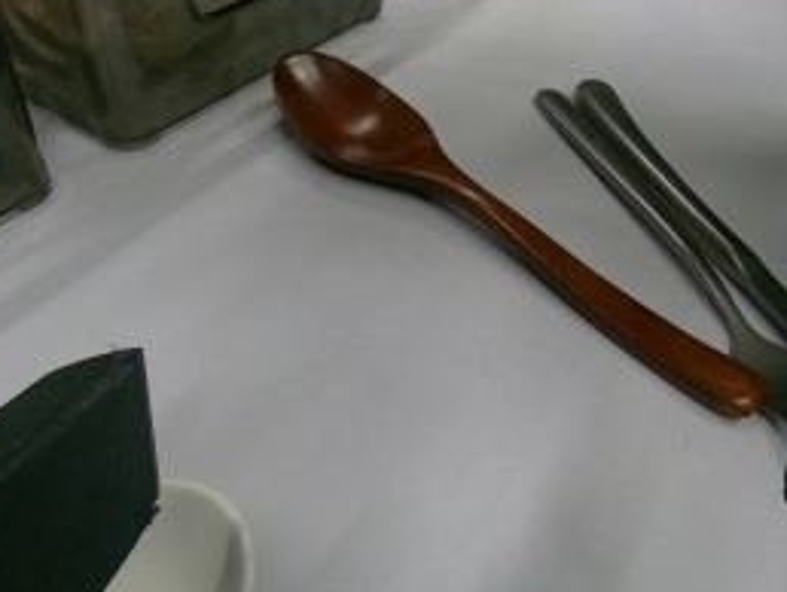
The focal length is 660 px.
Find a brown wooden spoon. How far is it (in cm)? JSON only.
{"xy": [352, 120], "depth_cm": 21.3}
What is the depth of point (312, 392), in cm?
15.9
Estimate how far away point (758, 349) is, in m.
0.18
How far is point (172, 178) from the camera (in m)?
0.21
